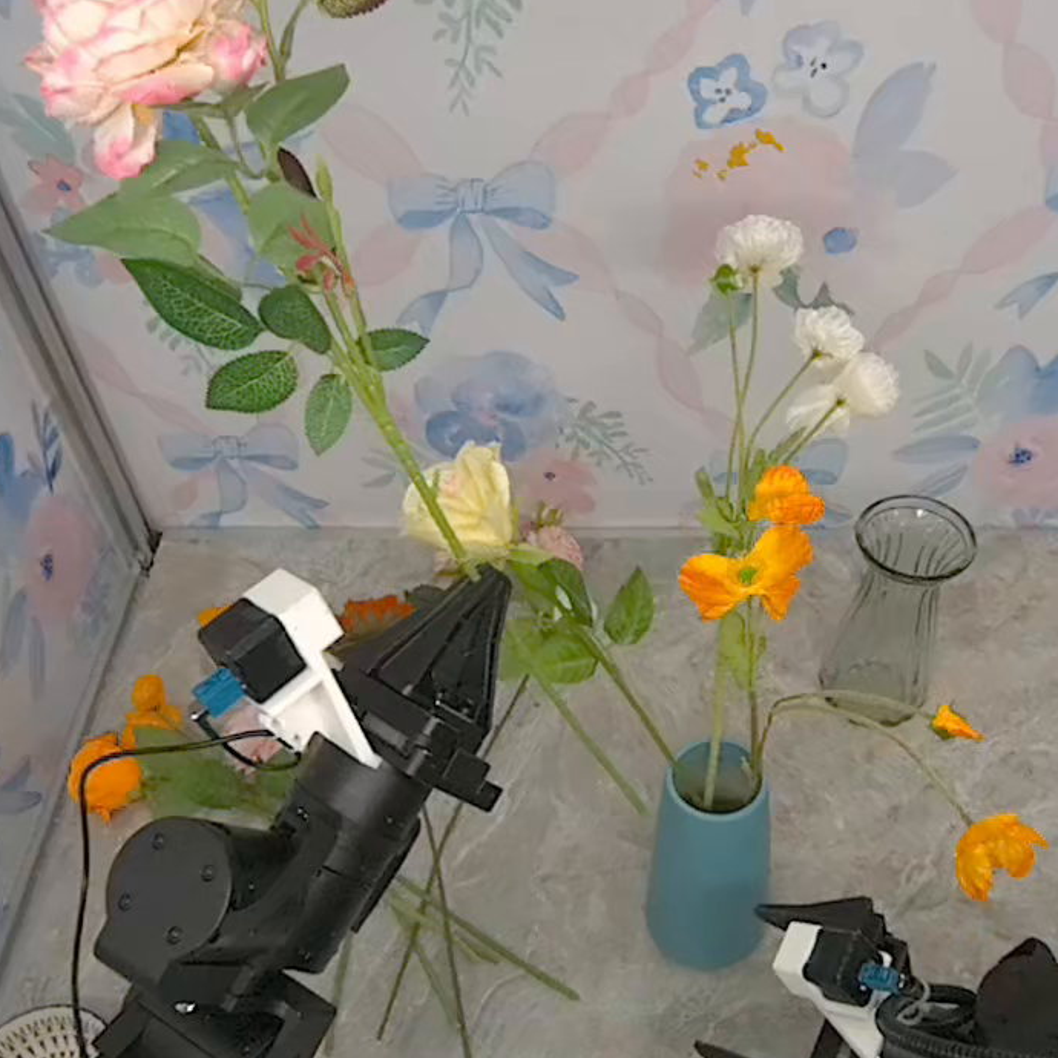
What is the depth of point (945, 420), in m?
1.16
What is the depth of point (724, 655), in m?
0.70
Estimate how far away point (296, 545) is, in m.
1.23
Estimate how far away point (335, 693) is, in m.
0.49
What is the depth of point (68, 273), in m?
1.02
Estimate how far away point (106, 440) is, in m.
1.15
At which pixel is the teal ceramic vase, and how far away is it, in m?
(709, 876), 0.901 m
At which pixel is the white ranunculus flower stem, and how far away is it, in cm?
(827, 374), 76.9 cm
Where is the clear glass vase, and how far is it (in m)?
(877, 660), 1.114 m
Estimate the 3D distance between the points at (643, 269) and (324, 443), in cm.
62.9
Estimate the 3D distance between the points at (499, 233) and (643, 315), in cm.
15.3
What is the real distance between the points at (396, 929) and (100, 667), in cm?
47.8
